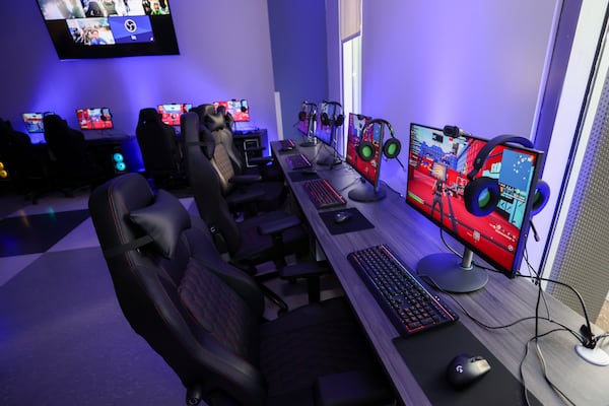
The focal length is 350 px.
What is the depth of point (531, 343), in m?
0.85
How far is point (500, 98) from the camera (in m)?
1.27
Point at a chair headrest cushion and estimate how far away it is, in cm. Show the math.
Location: (163, 221)
Endpoints: (156, 194), (173, 257)
Span in pixels = sqrt((173 - 156)**2 + (257 - 194)**2) = 65 px
Actual span ~ 14.9 cm
Depth = focal length * actual span / span in pixels = 350 * 14.9 / 65 = 80.2 cm
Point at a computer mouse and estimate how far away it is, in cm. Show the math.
Location: (466, 369)
Endpoints: (447, 378), (487, 361)
Span in pixels = sqrt((487 - 447)**2 + (378 - 361)**2) = 43 px
Actual span ~ 9.5 cm
Depth = focal length * actual span / span in pixels = 350 * 9.5 / 43 = 77.3 cm
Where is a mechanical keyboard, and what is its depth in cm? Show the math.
Location: (400, 291)
Endpoints: (354, 251), (437, 326)
Span in pixels = sqrt((437 - 354)**2 + (326 - 251)**2) = 112 px
Actual span ~ 32.0 cm
Depth = focal length * actual span / span in pixels = 350 * 32.0 / 112 = 100.0 cm
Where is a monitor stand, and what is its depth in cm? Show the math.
Location: (452, 272)
Endpoints: (416, 265), (487, 279)
Span in pixels = sqrt((487 - 416)**2 + (279 - 265)**2) = 72 px
Actual span ~ 22.4 cm
Depth = focal length * actual span / span in pixels = 350 * 22.4 / 72 = 108.9 cm
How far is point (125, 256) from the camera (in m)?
0.78
